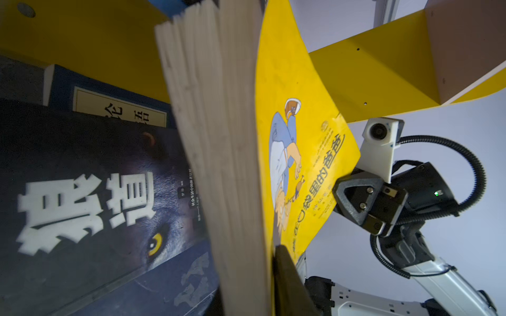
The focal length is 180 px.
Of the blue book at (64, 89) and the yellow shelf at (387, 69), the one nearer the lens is the blue book.
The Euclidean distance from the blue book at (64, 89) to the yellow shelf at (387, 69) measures 54.5 cm.
